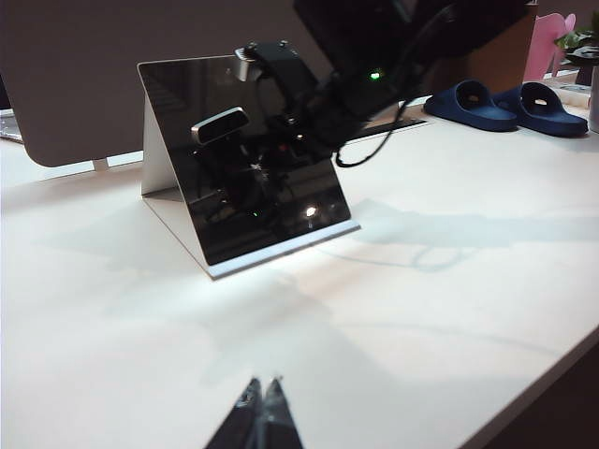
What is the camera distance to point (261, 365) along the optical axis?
0.322 m

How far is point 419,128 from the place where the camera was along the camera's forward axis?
922 mm

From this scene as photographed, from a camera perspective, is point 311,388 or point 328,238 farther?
point 328,238

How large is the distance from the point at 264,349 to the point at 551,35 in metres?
1.106

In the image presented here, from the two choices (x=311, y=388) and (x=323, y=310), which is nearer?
(x=311, y=388)

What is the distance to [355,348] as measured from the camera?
0.335 m

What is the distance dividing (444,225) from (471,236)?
0.116 feet

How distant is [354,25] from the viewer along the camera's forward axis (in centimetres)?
32.6

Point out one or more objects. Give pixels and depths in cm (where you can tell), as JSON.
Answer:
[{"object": "mirror", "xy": [235, 235]}, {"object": "bare table", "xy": [421, 310], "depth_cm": 37.6}]

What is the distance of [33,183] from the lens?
667mm

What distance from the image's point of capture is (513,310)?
37.5 cm

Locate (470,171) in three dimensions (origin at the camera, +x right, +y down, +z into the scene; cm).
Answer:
(26.1, -8.7, 68.4)

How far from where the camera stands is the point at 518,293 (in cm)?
39.6

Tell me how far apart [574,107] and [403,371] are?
1009mm

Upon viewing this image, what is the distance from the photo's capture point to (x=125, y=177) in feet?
2.253

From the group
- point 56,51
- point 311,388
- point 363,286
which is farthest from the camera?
point 56,51

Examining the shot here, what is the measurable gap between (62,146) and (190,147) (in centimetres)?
35.1

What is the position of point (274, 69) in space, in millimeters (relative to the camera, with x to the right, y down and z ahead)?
(-32, -154, 419)
